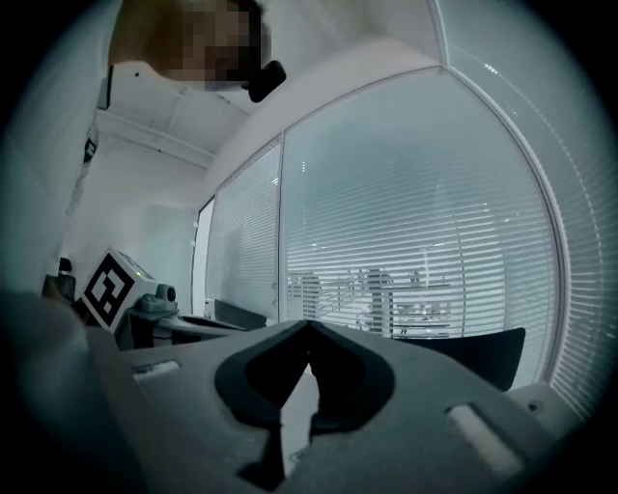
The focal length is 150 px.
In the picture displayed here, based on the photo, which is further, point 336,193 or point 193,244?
point 193,244

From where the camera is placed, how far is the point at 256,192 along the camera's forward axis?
0.98m

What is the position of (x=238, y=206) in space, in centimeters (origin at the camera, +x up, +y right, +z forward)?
(32.6, -58.9, 111.3)

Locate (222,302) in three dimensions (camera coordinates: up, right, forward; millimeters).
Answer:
(-456, -700, 1033)

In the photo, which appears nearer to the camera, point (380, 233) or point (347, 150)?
point (380, 233)

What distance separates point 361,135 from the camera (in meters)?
0.55

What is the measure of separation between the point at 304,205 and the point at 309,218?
0.252 feet

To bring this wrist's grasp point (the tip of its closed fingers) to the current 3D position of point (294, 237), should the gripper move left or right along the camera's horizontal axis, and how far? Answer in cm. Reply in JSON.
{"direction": "left", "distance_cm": 6.2}

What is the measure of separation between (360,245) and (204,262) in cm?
176.3

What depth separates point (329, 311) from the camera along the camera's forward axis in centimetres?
54.0

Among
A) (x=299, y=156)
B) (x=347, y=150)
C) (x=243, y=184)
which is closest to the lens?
(x=347, y=150)

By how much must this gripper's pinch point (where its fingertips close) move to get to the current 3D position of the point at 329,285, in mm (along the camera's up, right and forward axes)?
(-100, 88, 451)

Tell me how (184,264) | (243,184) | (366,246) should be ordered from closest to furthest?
(366,246) < (243,184) < (184,264)

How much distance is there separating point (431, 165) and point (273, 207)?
780 millimetres

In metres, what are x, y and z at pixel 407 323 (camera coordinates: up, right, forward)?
(-0.243, 0.306, 0.373)

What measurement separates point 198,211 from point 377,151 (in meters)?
2.60

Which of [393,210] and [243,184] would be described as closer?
[393,210]

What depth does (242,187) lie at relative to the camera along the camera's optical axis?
3.677 feet

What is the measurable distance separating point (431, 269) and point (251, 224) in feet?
3.23

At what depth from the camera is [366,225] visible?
50.2 centimetres

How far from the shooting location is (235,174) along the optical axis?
1273mm

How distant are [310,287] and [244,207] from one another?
2.658 feet

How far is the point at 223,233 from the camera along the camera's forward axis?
1.21 metres

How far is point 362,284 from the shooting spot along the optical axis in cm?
48.3

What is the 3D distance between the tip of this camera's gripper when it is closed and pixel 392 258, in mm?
431

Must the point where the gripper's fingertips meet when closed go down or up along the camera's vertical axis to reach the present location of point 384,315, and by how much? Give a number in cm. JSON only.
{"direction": "down", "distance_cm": 17.6}

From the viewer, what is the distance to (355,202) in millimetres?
536
